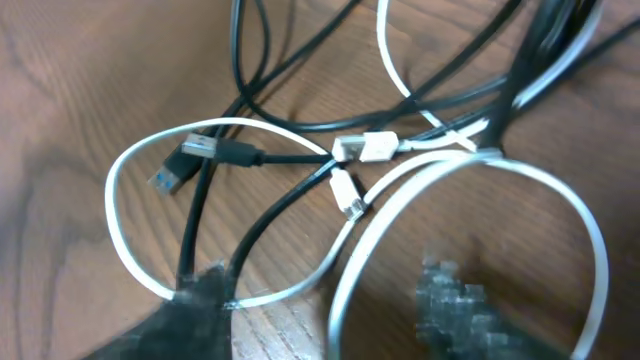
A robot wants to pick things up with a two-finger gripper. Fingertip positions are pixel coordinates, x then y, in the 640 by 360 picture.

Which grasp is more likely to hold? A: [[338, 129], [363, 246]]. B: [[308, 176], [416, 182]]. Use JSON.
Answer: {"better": "A", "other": "slips"}

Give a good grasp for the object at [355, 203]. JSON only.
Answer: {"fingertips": [[356, 115], [383, 257]]}

